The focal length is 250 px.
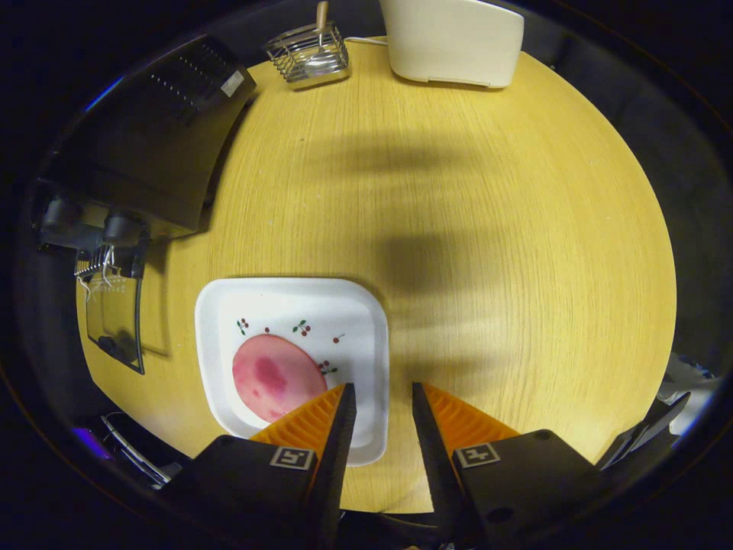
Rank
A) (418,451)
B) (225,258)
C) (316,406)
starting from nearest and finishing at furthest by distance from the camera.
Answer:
(316,406) < (418,451) < (225,258)

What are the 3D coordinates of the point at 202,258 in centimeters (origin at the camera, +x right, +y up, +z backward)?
(-15.5, 1.9, -19.9)

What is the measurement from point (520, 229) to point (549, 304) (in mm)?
61

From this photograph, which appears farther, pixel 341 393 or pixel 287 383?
pixel 287 383

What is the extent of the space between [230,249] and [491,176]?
214 mm

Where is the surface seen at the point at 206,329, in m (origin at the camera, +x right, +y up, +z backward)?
(-0.136, -0.051, -0.176)

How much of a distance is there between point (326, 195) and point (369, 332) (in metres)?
0.115

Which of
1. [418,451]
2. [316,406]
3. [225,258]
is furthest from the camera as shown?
[225,258]

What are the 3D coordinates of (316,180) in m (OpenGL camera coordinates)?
(-0.039, 0.083, -0.177)

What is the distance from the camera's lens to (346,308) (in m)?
0.161

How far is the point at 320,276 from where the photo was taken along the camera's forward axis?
0.170 metres

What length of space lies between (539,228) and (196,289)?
29.0cm

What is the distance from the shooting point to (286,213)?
0.180 metres

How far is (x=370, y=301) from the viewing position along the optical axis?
0.508 ft

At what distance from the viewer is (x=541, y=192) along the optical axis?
137 millimetres

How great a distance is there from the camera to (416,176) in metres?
0.160

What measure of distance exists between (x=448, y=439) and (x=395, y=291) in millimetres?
105

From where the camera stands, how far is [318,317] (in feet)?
0.538

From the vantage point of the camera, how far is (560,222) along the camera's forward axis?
13.3 centimetres

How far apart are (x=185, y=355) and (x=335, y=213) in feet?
0.740

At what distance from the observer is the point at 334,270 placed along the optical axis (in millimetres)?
168

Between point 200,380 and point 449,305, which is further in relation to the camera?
point 200,380
